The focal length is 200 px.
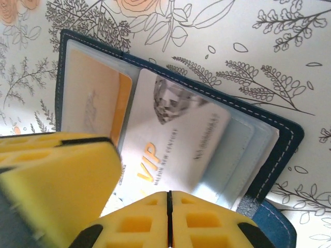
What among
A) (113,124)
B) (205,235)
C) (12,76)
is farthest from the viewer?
(12,76)

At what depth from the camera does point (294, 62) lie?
3.19 inches

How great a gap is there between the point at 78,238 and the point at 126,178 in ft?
0.241

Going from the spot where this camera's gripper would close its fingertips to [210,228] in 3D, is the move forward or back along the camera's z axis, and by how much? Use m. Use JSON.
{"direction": "back", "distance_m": 0.033}

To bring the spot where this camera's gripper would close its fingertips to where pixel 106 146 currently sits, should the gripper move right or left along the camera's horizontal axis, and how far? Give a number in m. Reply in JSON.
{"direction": "left", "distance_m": 0.026}

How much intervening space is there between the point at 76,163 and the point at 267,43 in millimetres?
88

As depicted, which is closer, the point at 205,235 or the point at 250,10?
the point at 205,235

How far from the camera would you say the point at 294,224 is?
0.095m

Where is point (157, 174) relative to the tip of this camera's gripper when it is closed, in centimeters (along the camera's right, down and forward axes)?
(-0.6, -0.7, 2.1)

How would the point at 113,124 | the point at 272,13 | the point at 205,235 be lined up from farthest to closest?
the point at 113,124 > the point at 272,13 > the point at 205,235

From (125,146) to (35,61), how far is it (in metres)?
0.122

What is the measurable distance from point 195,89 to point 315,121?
5.4 centimetres

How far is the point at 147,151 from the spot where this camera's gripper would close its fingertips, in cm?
3.2

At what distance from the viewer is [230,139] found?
0.316ft

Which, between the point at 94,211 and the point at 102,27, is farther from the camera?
the point at 102,27

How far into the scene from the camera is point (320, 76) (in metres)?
0.078

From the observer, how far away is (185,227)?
61 millimetres

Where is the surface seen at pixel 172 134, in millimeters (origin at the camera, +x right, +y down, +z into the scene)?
(3, 5, 103)

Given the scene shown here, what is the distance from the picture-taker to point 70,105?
15.7 centimetres

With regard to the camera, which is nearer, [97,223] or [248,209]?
[97,223]

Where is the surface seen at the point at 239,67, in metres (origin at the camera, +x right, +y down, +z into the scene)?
(0.033, -0.026, 0.092)

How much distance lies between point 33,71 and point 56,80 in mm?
37

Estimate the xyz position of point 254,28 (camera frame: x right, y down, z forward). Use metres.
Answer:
(0.037, -0.041, 0.085)

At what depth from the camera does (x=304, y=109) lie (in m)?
0.083

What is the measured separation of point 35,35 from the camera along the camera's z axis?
0.542ft

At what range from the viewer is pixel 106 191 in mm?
74
